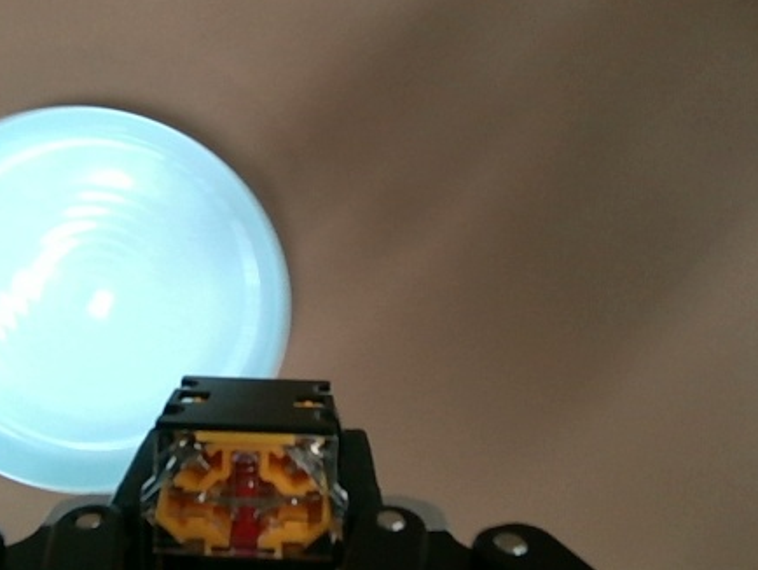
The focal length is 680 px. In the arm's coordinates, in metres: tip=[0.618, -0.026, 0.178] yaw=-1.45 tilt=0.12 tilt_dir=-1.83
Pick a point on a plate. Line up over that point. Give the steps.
Plate: at (79, 257)
Where the gripper would land: (254, 491)
Error right in the picture ≈ -0.075 m
Error up in the picture ≈ 0.032 m
Picture right, in the arm's axes = (cos(yaw), sin(yaw)) = (cos(-1.45), sin(-1.45)) = (0.121, -0.993)
Picture up, in the arm's axes = (-sin(yaw), cos(yaw)) = (0.993, 0.121)
Move = error right × picture right + error up × picture up = -0.075 × (0.121, -0.993) + 0.032 × (0.993, 0.121) = (0.023, 0.078) m
Target = tip + move = (0.618, -0.026) + (0.023, 0.078) = (0.641, 0.052) m
Distance to move = √(0.023² + 0.078²) = 0.081 m
Lined up before the move (within 0.02 m)? 0.081 ≥ 0.02, so no
